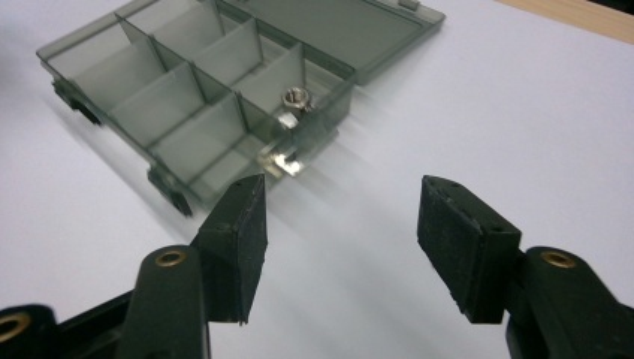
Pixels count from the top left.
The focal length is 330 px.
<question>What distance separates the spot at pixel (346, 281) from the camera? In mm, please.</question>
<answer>That's 185 mm.</answer>
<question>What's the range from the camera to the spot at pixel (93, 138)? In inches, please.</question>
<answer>Looks like 9.6 in.</answer>
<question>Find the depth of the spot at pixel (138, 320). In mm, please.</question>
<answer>Looks like 51 mm.</answer>
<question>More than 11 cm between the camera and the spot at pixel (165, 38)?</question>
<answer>yes</answer>
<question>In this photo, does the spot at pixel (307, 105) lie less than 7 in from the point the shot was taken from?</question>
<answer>no</answer>
